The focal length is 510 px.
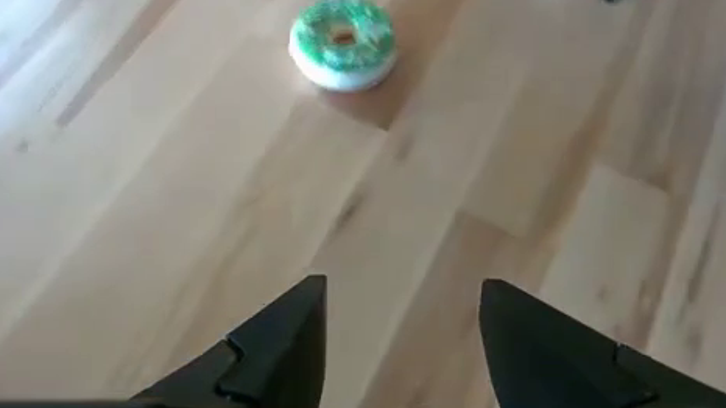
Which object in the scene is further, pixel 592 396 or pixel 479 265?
pixel 479 265

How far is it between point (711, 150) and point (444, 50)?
13.4 cm

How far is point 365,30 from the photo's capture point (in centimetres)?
23.9

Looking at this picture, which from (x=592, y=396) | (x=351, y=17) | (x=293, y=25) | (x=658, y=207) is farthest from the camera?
(x=293, y=25)

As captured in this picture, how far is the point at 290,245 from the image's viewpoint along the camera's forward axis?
214 millimetres

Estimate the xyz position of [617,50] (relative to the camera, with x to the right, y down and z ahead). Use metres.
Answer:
(0.129, -0.078, 0.255)

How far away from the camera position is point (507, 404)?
92mm

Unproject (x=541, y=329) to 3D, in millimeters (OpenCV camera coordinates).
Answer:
(29, 20, 80)

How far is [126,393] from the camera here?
0.190 m

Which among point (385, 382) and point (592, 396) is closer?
point (592, 396)

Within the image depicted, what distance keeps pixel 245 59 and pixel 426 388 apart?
17.7 centimetres

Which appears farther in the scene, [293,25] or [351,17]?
[293,25]

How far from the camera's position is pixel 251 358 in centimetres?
6.8

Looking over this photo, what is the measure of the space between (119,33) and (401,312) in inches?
7.99

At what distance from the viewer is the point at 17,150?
0.771 ft

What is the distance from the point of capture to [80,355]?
0.196 m

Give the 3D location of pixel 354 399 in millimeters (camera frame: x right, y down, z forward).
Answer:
(-3, 74, 188)

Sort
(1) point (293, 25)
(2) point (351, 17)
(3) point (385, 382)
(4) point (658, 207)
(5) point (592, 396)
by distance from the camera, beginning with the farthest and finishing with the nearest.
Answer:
(1) point (293, 25)
(2) point (351, 17)
(4) point (658, 207)
(3) point (385, 382)
(5) point (592, 396)

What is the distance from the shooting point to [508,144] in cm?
23.3

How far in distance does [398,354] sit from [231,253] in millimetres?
81

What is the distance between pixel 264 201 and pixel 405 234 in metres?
0.064

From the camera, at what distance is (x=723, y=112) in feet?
0.785
